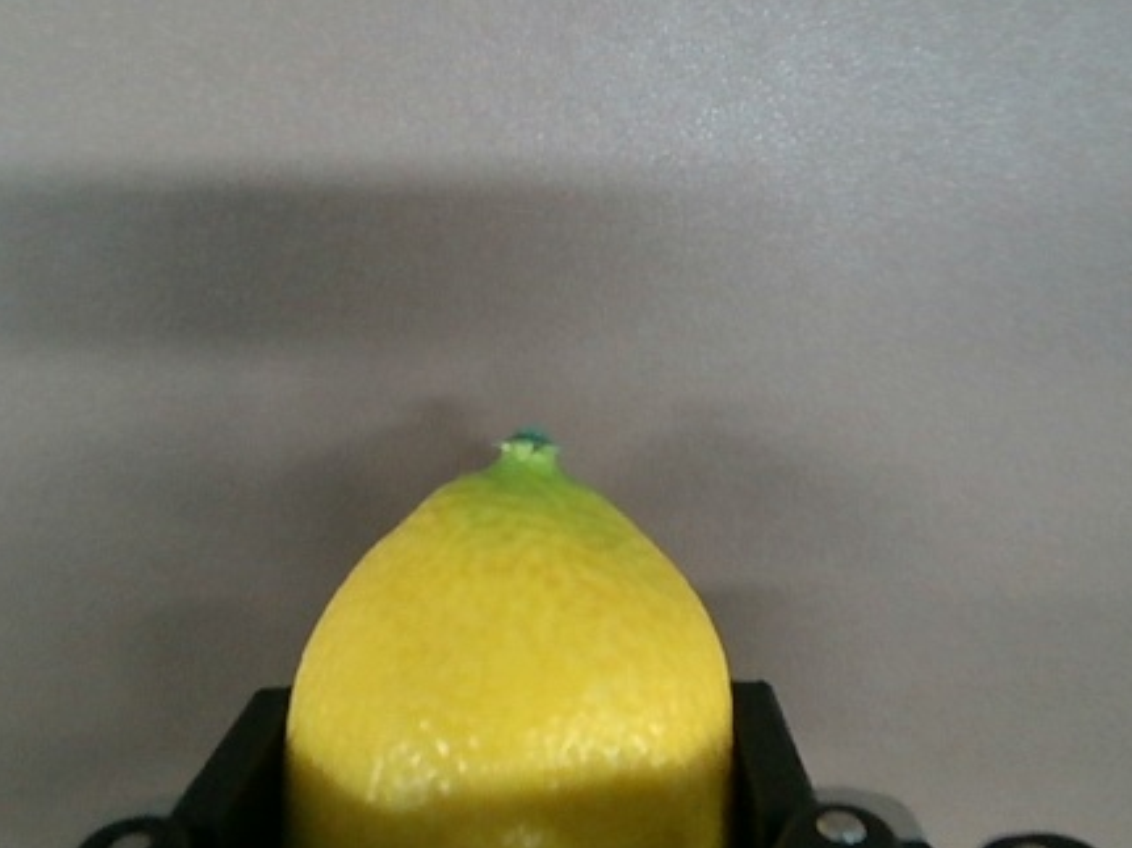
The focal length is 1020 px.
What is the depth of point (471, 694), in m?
0.116
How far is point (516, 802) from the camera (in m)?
0.111
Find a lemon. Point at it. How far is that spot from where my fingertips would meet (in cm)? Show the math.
Where the fingertips would meet: at (514, 723), depth ≈ 16.4 cm
Lemon: at (508, 754), depth ≈ 11.2 cm
Forward = object depth - fingertip depth = 11.2 - 16.4 = -5.2 cm
Right of the fingertips ≈ 0.3 cm
Down from the fingertips ≈ -1.5 cm
Total distance = √(forward² + right² + down²) = √((-5.2)² + 0.3² + (-1.5)²) = 5.4 cm
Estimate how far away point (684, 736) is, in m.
0.122
